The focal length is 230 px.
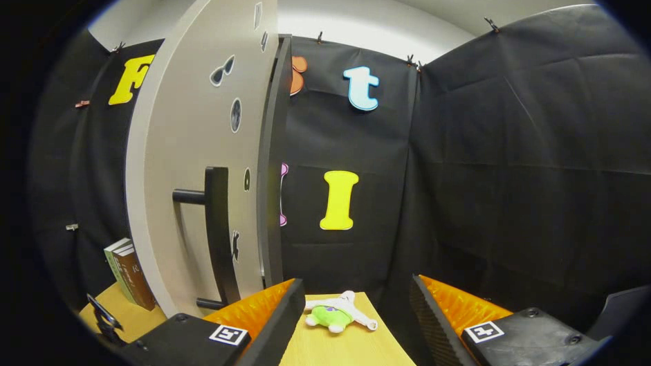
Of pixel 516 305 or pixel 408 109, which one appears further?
pixel 408 109

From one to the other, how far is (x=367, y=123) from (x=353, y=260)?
71.0cm

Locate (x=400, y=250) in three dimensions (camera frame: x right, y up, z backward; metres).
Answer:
(0.342, -0.360, -0.950)

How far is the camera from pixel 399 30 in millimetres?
1112

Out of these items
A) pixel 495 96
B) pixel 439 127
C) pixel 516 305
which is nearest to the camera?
pixel 516 305

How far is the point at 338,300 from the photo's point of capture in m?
0.640

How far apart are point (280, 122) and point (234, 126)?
0.280m

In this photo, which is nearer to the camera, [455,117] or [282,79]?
[282,79]

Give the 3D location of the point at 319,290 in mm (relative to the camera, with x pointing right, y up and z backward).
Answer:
(-44, -569, -927)

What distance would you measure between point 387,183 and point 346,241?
0.345 metres

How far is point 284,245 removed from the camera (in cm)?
87.9

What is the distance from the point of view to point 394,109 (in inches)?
37.92

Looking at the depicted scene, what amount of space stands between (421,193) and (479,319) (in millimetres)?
920

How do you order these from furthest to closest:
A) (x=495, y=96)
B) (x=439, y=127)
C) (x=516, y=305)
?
(x=439, y=127) → (x=495, y=96) → (x=516, y=305)

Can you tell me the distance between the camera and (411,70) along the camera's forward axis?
98.2 centimetres

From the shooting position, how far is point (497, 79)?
0.520 meters

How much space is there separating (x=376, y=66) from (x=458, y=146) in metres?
0.613

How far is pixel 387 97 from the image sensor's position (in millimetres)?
952

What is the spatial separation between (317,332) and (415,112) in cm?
113.2

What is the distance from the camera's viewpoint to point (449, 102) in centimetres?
76.8

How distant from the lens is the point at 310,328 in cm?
55.9

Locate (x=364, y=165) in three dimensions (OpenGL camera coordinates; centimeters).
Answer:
(16.9, 8.8, -94.0)

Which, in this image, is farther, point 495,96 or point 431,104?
point 431,104
